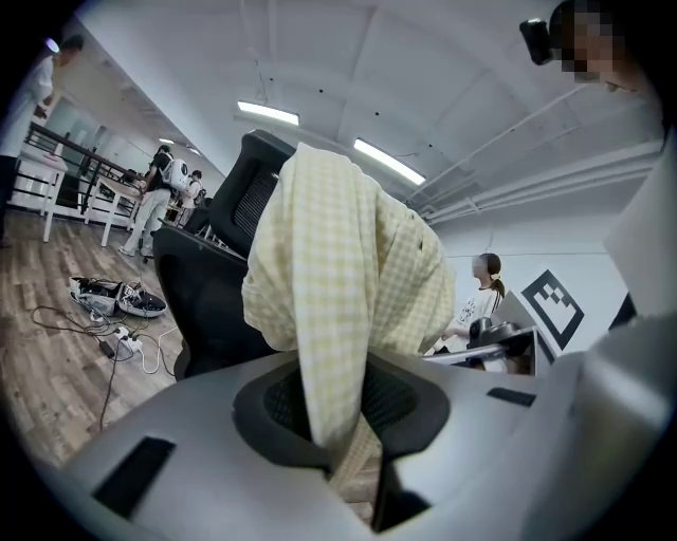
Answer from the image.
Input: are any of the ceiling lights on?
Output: Yes, the long ceiling lights are lit.
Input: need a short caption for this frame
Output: Wrist-camera view of a checked cloth draped in front of the gripper in a busy workspace.
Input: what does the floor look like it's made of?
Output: It looks like wood or wood-effect planks.
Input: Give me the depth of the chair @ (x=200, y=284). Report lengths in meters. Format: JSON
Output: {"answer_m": 0.21}
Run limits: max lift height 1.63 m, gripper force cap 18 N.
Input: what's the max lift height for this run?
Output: 1.63 m
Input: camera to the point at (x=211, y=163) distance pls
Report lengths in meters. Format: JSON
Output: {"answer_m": 2.92}
